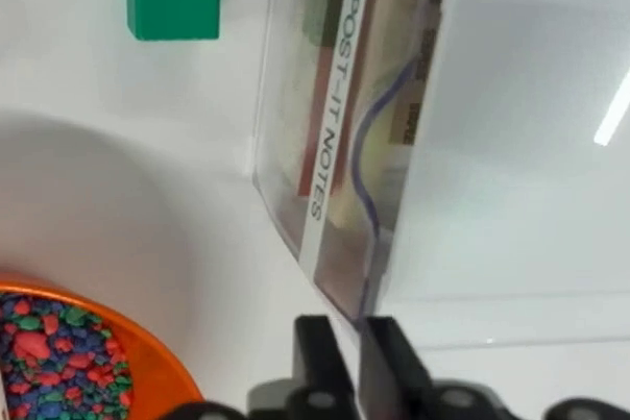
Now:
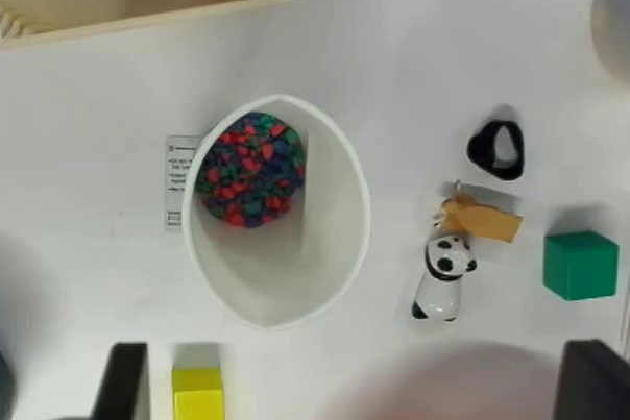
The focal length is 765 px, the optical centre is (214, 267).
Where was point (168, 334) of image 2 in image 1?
out of view
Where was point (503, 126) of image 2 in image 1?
out of view
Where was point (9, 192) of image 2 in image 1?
out of view
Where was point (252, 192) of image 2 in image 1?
out of view
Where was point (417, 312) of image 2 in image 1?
out of view
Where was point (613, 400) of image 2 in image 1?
on the gripper
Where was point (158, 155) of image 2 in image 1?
out of view
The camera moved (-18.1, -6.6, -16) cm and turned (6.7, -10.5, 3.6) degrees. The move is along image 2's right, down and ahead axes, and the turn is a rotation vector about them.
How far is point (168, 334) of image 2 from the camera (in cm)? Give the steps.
Same point in image 1: out of view, so can't triangulate
Depth ≈ 45.6 cm
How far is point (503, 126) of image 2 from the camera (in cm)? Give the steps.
Same point in image 1: out of view, so can't triangulate
Depth ≈ 41.9 cm
